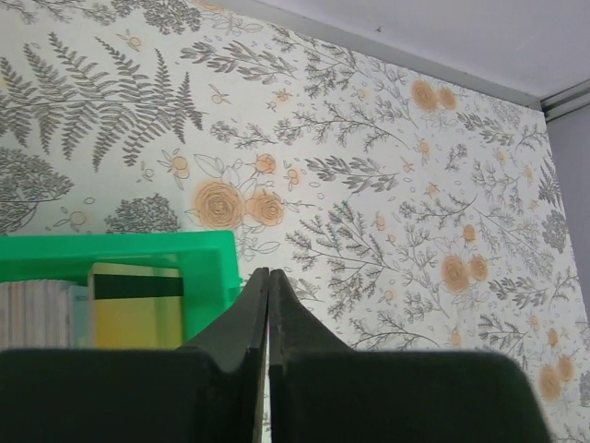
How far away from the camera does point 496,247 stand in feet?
1.54

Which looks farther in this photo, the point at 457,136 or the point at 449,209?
the point at 457,136

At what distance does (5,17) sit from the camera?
25.4cm

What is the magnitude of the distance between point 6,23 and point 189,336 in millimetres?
241

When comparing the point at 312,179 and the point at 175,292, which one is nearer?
the point at 175,292

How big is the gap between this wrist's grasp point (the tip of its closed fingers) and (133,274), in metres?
0.11

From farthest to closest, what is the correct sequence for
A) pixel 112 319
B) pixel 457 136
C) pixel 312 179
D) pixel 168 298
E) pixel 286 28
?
1. pixel 457 136
2. pixel 286 28
3. pixel 312 179
4. pixel 168 298
5. pixel 112 319

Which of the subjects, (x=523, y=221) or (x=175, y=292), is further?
(x=523, y=221)

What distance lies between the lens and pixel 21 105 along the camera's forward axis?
0.811 feet

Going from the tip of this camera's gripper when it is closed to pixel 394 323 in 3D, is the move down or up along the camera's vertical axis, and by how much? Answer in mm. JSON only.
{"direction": "down", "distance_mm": 73}

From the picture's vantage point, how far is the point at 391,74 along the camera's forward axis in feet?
1.46

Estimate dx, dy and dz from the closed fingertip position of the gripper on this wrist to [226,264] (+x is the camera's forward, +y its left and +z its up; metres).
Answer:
(0.064, 0.028, -0.003)

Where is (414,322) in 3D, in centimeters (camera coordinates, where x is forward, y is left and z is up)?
(37.9, -11.2, -9.6)

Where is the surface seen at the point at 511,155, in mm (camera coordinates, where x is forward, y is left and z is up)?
(531, -282, 86)

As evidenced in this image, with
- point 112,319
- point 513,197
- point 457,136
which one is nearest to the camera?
point 112,319

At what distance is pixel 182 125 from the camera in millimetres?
303

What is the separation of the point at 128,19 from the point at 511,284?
47.3 centimetres

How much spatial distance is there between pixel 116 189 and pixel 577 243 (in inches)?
24.60

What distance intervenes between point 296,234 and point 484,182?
280 millimetres

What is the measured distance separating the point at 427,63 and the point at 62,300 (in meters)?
0.47

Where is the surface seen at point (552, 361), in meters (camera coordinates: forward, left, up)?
(0.475, -0.303, -0.164)

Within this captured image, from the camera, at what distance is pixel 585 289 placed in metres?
0.57

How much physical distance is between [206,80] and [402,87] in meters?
0.23

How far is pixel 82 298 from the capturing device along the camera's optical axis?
6.92 inches

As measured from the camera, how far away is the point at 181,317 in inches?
10.01

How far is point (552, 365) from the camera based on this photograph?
473 mm

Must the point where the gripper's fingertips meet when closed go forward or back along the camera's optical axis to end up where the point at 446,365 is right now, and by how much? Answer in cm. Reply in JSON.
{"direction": "back", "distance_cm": 11.5}
